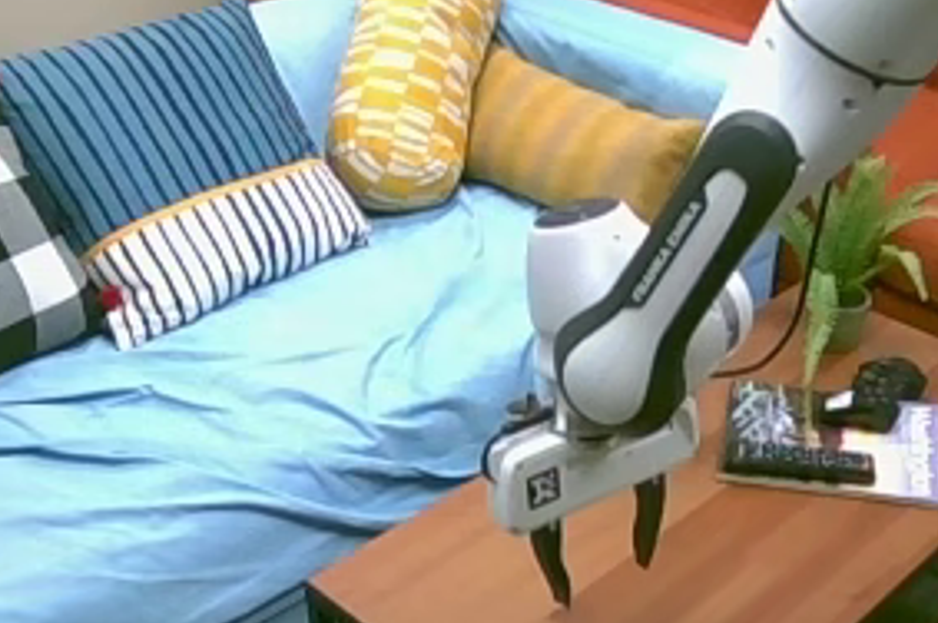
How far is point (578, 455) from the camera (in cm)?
108.0
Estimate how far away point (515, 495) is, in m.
1.053
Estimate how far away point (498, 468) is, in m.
1.052
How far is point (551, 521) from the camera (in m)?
1.096
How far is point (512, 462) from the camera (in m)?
1.043
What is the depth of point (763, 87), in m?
0.810
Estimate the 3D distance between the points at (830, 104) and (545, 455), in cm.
38.0
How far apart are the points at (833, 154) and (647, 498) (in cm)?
41.7
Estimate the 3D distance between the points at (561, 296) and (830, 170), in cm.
24.7
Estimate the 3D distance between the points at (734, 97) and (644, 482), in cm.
40.7
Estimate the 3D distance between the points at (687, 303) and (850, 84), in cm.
16.8
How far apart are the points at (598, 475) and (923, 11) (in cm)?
47.3
